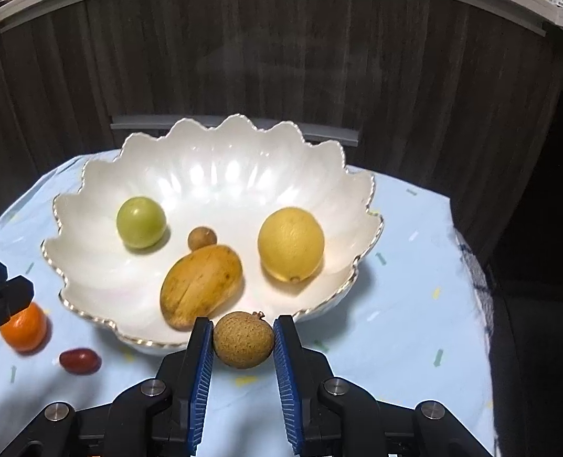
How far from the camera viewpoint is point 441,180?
0.65m

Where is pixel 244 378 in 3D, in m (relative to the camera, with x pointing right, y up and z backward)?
(-0.024, -0.103, -0.204)

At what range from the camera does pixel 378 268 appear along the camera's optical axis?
0.29 metres

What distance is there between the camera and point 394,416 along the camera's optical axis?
0.07m

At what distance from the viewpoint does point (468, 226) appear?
708 millimetres

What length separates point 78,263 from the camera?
22.8 centimetres

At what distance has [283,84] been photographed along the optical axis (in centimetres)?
58.4

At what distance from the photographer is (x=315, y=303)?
8.76 inches

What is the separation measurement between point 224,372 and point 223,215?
0.557 ft

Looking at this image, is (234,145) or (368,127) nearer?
(234,145)

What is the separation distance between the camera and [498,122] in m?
0.53

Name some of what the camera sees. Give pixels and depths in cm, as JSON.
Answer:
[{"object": "red oval fruit", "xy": [80, 361], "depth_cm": 19.0}, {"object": "mandarin", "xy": [23, 327], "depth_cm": 18.4}, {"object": "brown longan", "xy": [242, 340], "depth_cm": 10.7}, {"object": "pale blue cloth", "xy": [411, 299], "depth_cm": 25.6}]

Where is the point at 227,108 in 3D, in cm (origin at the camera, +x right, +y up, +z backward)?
(-10.7, 25.1, -63.6)

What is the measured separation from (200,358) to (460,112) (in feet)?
2.15

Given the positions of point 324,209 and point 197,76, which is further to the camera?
point 197,76

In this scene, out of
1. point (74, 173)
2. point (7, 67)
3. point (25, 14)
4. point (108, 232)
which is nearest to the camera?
point (108, 232)

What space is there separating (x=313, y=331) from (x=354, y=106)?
1.600 feet

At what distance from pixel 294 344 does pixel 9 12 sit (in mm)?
968
